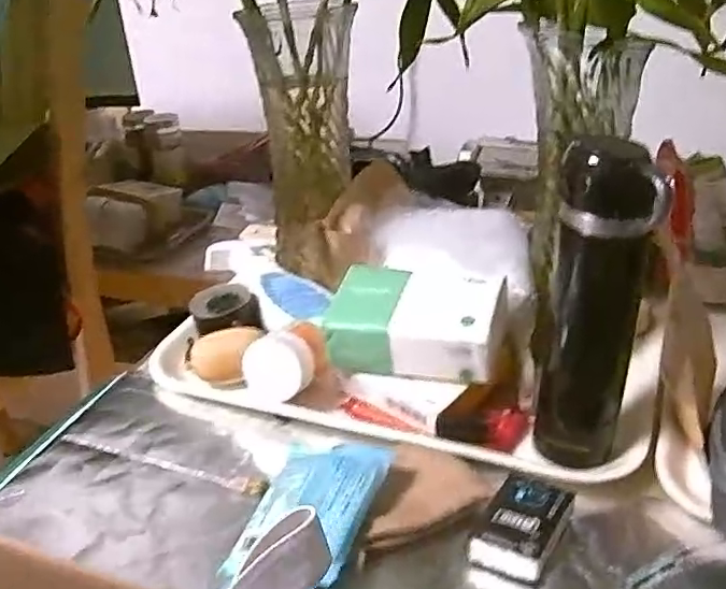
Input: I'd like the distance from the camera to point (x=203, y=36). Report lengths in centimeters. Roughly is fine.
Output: Close to 135cm.
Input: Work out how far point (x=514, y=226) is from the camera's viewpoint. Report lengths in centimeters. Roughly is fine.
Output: Looks like 76cm.
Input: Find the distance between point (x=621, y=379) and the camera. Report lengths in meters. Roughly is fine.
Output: 0.56m, roughly.
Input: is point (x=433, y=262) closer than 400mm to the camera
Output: no
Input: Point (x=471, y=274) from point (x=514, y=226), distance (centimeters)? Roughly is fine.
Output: My estimate is 11cm.
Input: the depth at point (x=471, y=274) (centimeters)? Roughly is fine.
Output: It's about 67cm away.
